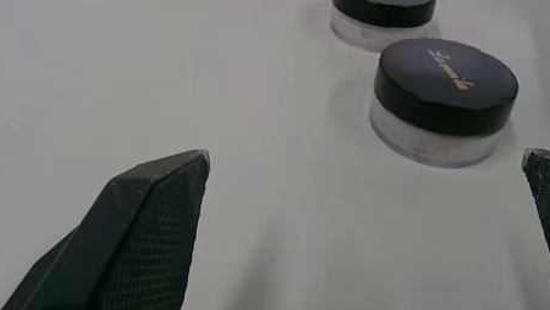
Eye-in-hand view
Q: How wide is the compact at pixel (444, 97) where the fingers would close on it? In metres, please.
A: Roughly 0.050 m.
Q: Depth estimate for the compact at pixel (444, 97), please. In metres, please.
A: Maybe 0.165 m.
